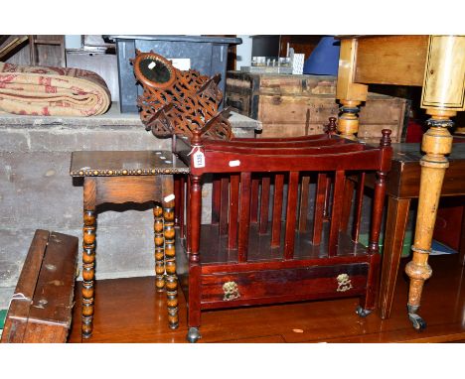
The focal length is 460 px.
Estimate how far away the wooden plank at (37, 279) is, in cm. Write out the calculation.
Edge pixels: (61, 232), (32, 343)
True span ≈ 34.7 cm
Span in the image = √((61 − 32)² + (343 − 232)²) = 115 px
Depth = focal length × true span / span in the image = 460 × 34.7 / 115 = 138.8 cm
